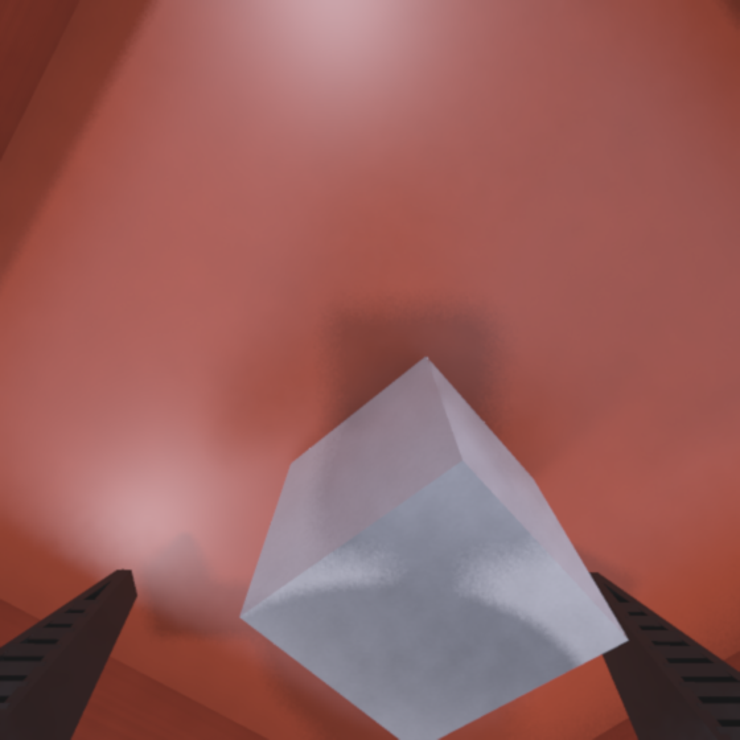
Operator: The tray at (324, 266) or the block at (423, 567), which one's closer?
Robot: the block
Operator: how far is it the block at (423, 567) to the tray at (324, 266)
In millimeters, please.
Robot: Somewhere around 62 mm.
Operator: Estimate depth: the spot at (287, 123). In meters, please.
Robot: 0.084 m.
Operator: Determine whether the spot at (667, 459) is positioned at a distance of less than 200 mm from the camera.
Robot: yes
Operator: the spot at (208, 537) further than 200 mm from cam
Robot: no
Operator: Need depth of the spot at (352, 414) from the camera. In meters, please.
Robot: It's about 0.105 m away.
